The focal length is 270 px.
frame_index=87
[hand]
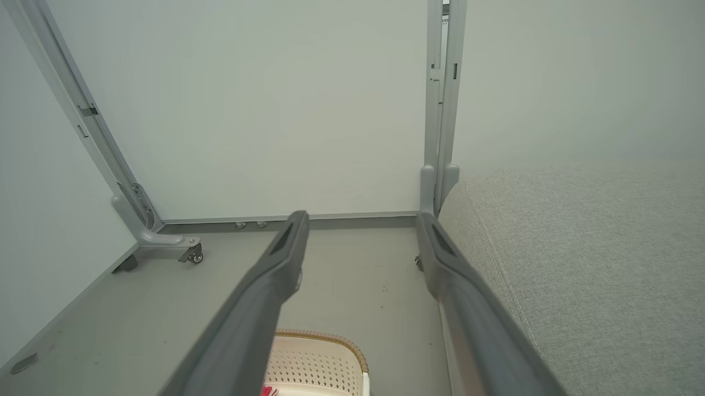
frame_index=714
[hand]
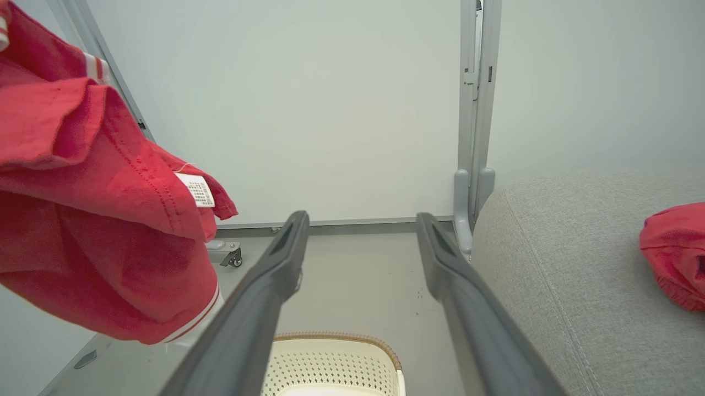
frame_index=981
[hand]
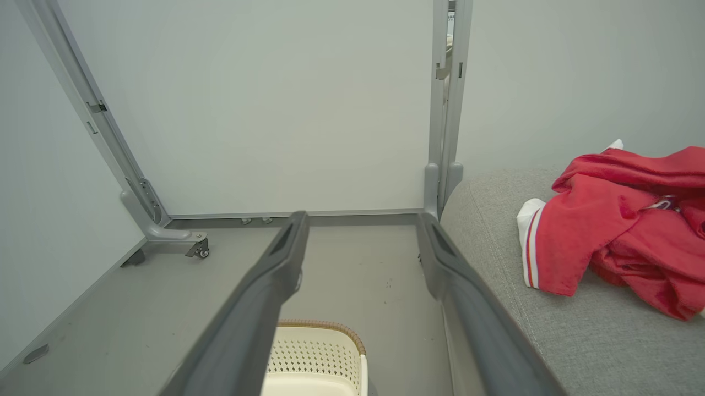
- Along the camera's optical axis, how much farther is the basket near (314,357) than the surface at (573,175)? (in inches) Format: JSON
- {"result_in": 7}
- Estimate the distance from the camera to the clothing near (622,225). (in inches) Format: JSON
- {"result_in": 9}
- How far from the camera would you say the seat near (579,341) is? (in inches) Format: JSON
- {"result_in": 9}
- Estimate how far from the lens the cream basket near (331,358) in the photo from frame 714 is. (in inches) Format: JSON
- {"result_in": 20}
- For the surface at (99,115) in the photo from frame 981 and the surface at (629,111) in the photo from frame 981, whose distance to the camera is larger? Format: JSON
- {"result": "surface at (99,115) in the photo from frame 981"}
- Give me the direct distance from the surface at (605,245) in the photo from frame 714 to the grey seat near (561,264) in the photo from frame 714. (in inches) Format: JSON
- {"result_in": 2}
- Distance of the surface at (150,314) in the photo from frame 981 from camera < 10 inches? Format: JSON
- {"result": false}
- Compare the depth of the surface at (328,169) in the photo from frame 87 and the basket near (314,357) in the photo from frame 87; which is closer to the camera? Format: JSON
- {"result": "basket near (314,357) in the photo from frame 87"}
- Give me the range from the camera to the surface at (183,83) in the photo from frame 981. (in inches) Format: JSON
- {"result_in": 29}
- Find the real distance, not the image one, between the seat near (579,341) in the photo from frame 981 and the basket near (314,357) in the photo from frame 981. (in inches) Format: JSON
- {"result_in": 17}
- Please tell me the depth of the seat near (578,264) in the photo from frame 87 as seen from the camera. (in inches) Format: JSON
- {"result_in": 11}
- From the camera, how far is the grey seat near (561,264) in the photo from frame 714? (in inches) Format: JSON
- {"result_in": 12}
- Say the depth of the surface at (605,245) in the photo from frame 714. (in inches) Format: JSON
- {"result_in": 12}
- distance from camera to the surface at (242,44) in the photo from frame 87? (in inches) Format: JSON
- {"result_in": 26}
